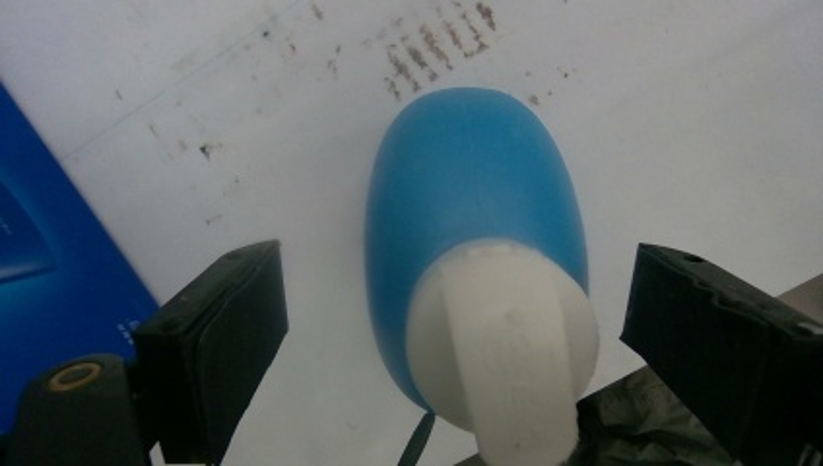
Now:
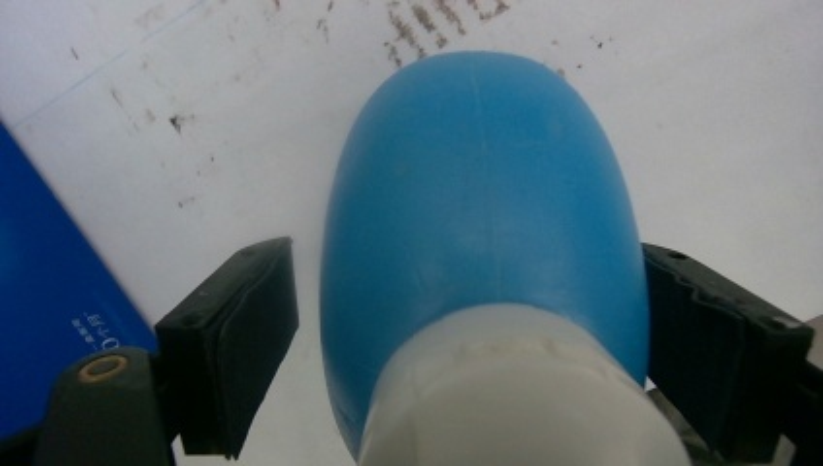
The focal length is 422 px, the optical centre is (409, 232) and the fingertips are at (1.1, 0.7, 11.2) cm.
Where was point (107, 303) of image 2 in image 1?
[144, 311]
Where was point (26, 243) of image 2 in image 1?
[76, 258]
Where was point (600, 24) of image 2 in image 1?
[565, 58]
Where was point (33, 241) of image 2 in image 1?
[82, 257]
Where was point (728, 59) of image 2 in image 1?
[673, 84]
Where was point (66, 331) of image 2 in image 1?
[112, 334]
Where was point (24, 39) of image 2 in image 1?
[76, 85]
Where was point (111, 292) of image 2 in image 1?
[145, 302]
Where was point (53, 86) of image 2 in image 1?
[99, 123]
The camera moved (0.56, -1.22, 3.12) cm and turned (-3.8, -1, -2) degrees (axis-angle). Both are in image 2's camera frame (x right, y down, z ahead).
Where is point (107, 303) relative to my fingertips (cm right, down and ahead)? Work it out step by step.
Same point in image 1: (144, 311)
Lens distortion: small
Corrected for the turn = (144, 311) rotated by (3.8, 1, 2) degrees = (155, 273)
Disparity in x = 155 − 107 = 48 px
Pixels from centre = 155 − 409 = -254 px
Depth = (focal length × move right − pixels from centre × move ahead) / disparity = (422 × 0.56 − (-254) × 3.12) / 48 = (236.32 − (-792.48)) / 48 = 1028.8 / 48 = 21.4 cm
Right of the camera ≈ -15.5 cm
Down from the camera ≈ 3.7 cm
From the fingertips = (right, down, depth) − fingertips = (-15.5, 3.7, 21.4) − (1.1, 0.7, 11.2) = (-16.6, 3.0, 10.2) cm
Would the fingertips close on that exact spot? no
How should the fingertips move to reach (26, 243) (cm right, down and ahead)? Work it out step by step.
Same point in image 1: (76, 258)
Lens distortion: small
Corrected for the turn = (76, 258) rotated by (3.8, 1, 2) degrees = (88, 218)
Disparity in x = 88 − 26 = 62 px
Pixels from centre = 88 − 409 = -321 px
Depth = (focal length × move right − pixels from centre × move ahead) / disparity = (422 × 0.56 − (-321) × 3.12) / 62 = (236.32 − (-1001.52)) / 62 = 1237.84 / 62 = 20.0 cm
Right of the camera ≈ -18.4 cm
Down from the camera ≈ 0.5 cm
From the fingertips = (right, down, depth) − fingertips = (-18.4, 0.5, 20.0) − (1.1, 0.7, 11.2) = (-19.5, -0.2, 8.8) cm
Would the fingertips close on that exact spot? no
